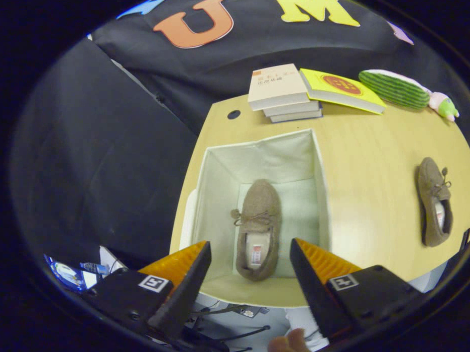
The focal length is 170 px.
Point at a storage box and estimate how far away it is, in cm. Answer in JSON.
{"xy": [279, 159], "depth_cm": 29.1}
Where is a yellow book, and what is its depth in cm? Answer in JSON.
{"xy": [335, 88], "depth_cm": 35.3}
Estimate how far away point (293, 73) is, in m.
0.43
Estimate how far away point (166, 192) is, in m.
0.86
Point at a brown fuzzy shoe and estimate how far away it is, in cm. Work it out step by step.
Location: (258, 218)
Opposite edges: (239, 231), (279, 229)
Size in the image = √((279 - 239)² + (231 - 229)²) = 40 px
Physical size ≈ 8.5 cm
Depth = focal length · physical size / size in the image = 170 · 8.5 / 40 = 36.1 cm
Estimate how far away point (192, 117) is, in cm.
84.5
